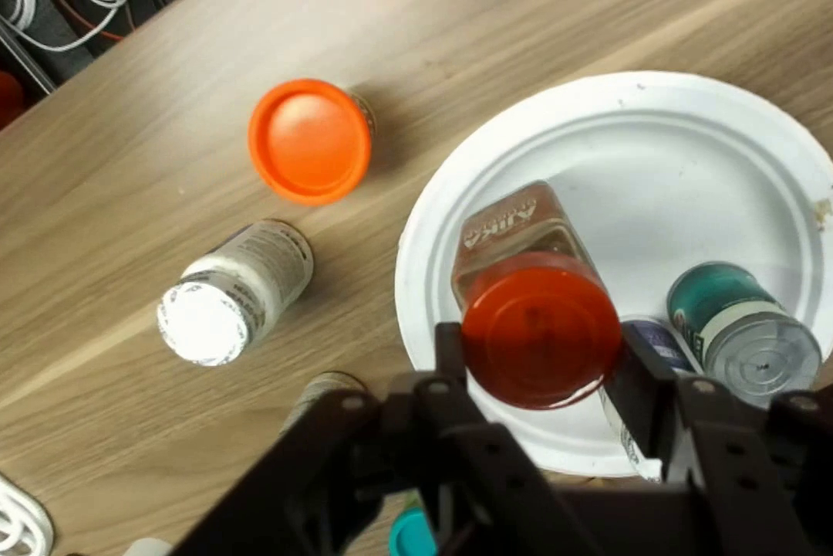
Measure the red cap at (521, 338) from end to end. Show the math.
Real span ≈ 4.2 cm
Edge pixels: (463, 338), (621, 338)
Span in the image = 621 − 463 = 158 px
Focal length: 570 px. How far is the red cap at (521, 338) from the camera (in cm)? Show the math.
Depth = focal length × real span / span in the image = 570 × 4.2 / 158 = 15.2 cm
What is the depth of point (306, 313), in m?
0.324
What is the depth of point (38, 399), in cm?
37.0
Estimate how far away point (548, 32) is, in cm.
25.6
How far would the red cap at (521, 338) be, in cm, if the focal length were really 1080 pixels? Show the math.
Depth = focal length × real span / span in the image = 1080 × 4.2 / 158 = 28.7 cm
